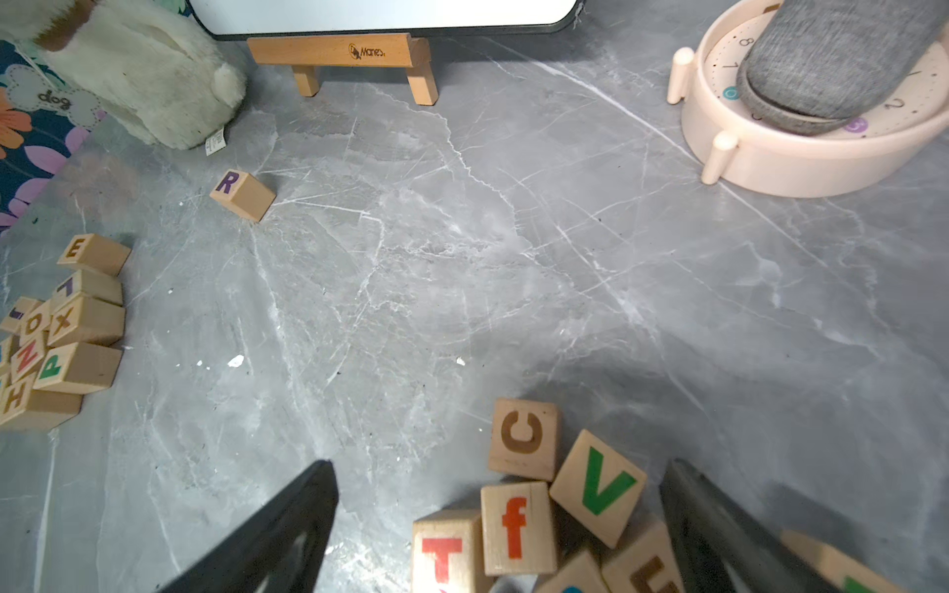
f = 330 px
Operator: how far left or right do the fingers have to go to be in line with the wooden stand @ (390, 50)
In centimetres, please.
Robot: left by 8.0 cm
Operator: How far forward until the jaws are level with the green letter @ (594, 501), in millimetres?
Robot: 23 mm
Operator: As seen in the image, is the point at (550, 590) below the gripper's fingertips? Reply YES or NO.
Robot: YES
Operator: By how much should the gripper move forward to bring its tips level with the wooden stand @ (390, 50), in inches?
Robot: 9.9 in
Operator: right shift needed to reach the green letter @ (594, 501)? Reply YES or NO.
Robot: YES
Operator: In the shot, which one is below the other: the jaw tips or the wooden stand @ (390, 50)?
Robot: the jaw tips
